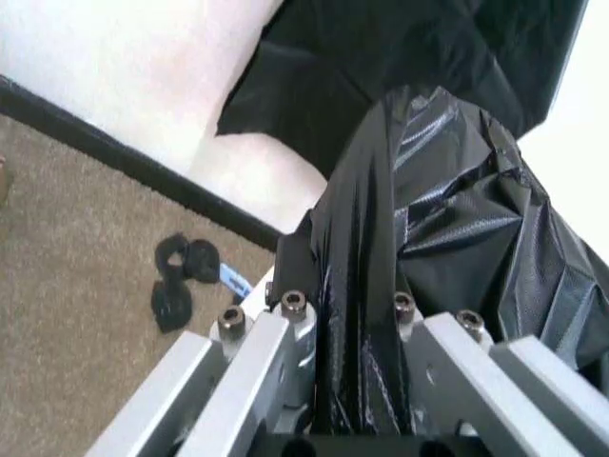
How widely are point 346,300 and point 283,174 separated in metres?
0.41

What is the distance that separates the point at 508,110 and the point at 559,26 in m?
0.07

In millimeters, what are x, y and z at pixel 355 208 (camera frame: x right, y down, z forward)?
(19, -6, 111)

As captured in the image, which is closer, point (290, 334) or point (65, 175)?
point (290, 334)

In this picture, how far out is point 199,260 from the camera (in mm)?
532

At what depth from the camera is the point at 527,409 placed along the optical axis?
56 mm

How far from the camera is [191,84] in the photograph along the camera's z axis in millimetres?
386

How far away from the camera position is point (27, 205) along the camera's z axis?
1.312 feet

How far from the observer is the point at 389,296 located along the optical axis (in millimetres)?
93

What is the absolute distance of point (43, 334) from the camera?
373mm

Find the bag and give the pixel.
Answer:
[446,210]

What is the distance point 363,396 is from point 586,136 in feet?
1.70

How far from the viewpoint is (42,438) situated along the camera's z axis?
339 millimetres

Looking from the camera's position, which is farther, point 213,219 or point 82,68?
point 213,219

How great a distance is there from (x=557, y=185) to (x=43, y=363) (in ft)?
2.44

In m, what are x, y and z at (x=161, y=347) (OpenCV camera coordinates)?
(-0.210, 0.130, 0.454)

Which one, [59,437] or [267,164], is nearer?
[59,437]

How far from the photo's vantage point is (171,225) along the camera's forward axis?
52.1 centimetres
